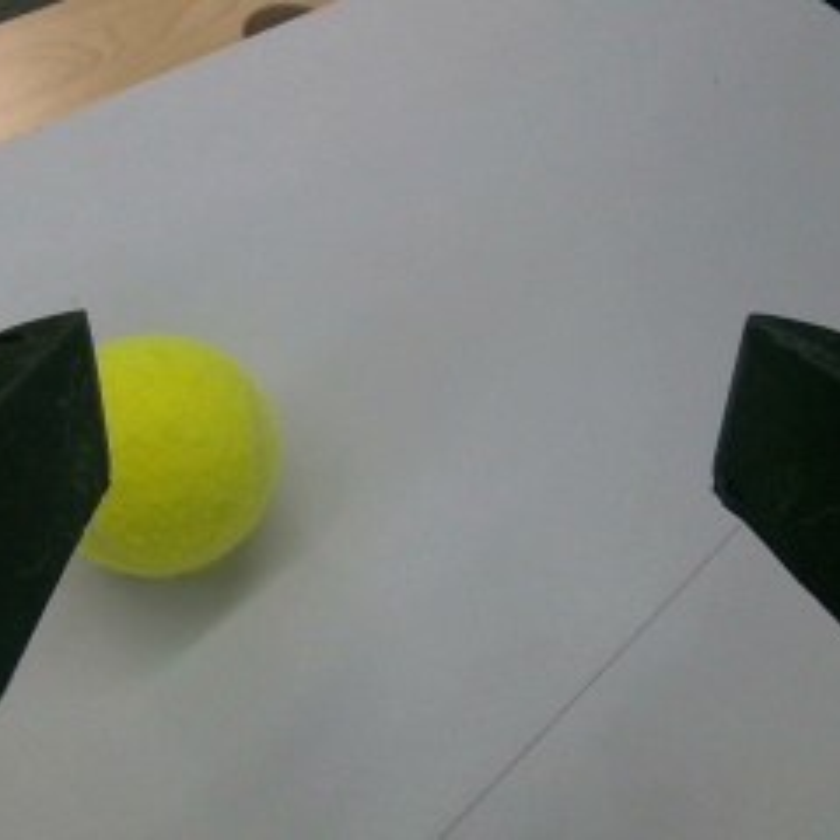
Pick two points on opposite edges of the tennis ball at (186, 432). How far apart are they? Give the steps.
Physical size: about 6.1 cm
Opposite edges: (174, 575), (195, 341)
Apparent size = sqrt((195 - 174)^2 + (575 - 341)^2) = 235 px
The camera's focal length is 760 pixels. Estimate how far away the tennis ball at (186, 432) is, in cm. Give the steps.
Depth = focal length * physical size / apparent size = 760 * 6.1 / 235 = 19.7 cm
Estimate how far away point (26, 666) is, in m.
0.21
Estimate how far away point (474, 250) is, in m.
0.31
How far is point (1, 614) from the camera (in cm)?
7.5
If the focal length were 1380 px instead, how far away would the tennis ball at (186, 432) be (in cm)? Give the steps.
Depth = focal length * physical size / apparent size = 1380 * 6.1 / 235 = 35.8 cm
